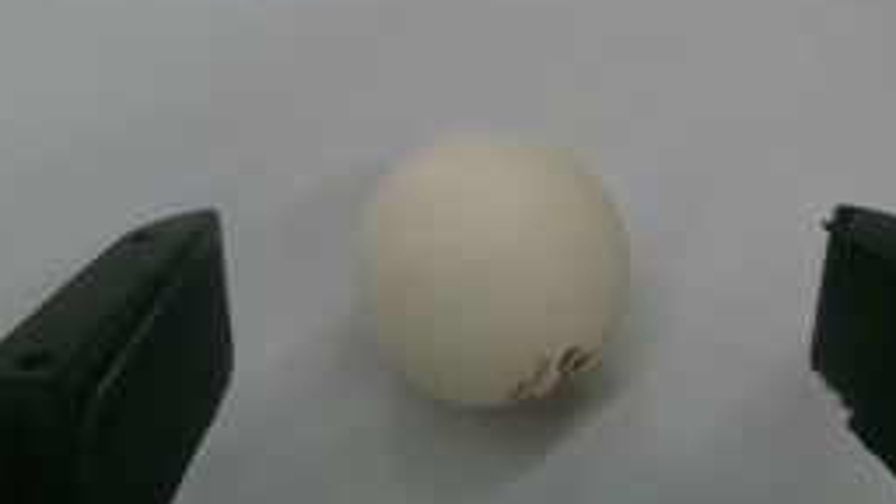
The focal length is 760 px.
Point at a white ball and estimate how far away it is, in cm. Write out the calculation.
Position in the image: (491, 267)
Edge pixels: (493, 131), (493, 407)
Apparent size = 407 - 131 = 276 px
Physical size ≈ 3.8 cm
Depth = focal length · physical size / apparent size = 760 · 3.8 / 276 = 10.5 cm
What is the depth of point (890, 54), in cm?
17.5
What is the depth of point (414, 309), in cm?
10.0
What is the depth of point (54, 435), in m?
0.063
